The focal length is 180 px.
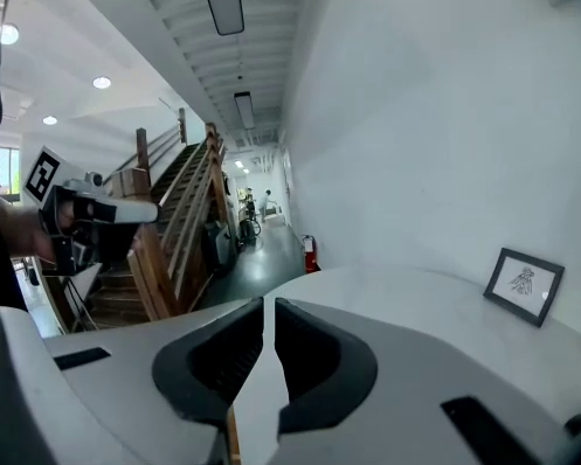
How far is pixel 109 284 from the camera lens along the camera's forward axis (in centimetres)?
129.7

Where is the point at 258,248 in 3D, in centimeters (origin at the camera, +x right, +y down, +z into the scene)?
(-59.6, 30.7, 331.8)

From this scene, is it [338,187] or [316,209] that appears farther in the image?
[316,209]

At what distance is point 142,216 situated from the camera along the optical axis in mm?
163

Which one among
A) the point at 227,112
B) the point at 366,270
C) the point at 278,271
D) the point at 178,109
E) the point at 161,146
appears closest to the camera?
the point at 366,270

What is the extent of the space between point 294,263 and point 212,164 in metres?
2.061

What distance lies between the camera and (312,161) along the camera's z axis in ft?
5.449

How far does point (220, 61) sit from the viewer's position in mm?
1356

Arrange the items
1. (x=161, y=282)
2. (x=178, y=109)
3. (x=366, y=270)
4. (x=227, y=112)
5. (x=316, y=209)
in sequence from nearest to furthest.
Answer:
(x=366, y=270) → (x=161, y=282) → (x=316, y=209) → (x=227, y=112) → (x=178, y=109)

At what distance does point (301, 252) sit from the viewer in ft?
9.162

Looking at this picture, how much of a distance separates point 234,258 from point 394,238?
2.452 m

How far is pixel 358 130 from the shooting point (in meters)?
0.777

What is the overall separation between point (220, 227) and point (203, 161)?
3.180 ft

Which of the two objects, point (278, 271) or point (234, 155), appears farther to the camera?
point (234, 155)

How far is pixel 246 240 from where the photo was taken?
12.969 ft

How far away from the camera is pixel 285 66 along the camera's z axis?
5.535 ft

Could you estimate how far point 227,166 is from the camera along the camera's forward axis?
455.1 cm

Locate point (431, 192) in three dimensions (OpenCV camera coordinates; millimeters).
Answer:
(433, -110, 461)

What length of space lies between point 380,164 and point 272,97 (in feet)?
9.002

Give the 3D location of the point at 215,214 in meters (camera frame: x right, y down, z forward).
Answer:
(-1.221, -0.284, 2.699)

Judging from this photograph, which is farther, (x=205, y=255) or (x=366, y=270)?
(x=205, y=255)

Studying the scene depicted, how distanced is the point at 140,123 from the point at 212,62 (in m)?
2.407

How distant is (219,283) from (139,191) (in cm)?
155.5
